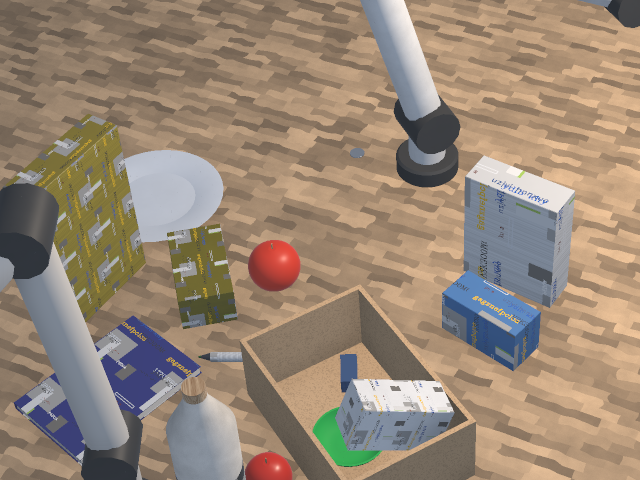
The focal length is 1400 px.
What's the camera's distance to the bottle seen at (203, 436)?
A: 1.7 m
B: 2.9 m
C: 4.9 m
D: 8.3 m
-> A
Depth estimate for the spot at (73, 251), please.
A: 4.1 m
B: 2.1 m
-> B
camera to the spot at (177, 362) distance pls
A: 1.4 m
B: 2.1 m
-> B
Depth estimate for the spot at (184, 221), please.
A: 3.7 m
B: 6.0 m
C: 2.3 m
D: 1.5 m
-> C
